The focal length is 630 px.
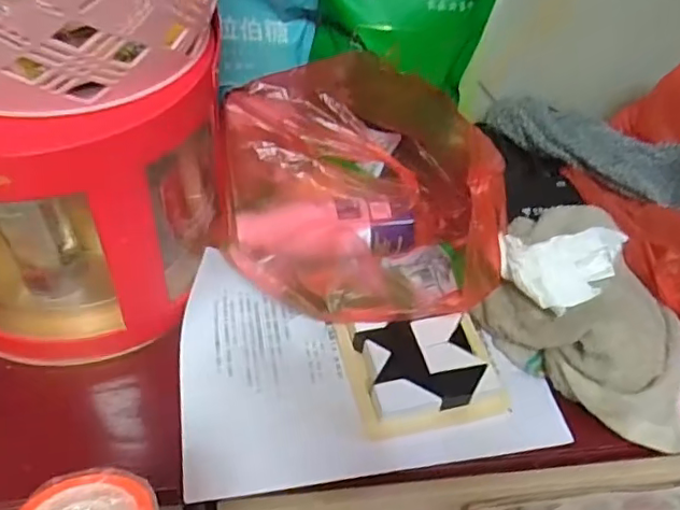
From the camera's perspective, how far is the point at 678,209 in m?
0.604

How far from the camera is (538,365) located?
1.723ft

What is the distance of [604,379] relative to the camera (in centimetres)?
48.8

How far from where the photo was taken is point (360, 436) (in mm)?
471

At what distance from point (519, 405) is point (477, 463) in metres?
0.064

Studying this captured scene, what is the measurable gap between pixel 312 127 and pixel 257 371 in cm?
21.5

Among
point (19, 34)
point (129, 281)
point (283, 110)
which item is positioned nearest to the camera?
point (19, 34)

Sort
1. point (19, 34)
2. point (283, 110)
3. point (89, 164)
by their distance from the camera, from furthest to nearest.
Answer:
point (283, 110) → point (89, 164) → point (19, 34)

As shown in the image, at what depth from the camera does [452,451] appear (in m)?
0.477

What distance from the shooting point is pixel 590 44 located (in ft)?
2.772

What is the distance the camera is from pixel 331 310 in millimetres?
501

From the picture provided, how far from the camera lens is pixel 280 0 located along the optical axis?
584mm

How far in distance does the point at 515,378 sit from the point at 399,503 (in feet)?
0.563

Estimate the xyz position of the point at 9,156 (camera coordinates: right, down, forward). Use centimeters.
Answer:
(-18.7, -5.6, 35.6)

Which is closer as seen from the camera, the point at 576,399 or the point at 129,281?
the point at 129,281

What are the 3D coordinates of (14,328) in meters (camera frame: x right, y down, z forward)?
(-0.256, 0.058, 0.495)

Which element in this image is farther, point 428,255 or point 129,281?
point 428,255

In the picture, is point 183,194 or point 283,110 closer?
point 183,194

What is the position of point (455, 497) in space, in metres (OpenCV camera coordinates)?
(0.106, 0.223, 0.578)

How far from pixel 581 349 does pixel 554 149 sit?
26.3cm

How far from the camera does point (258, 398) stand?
0.496 metres

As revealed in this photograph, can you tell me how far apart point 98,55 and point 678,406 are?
0.500 meters
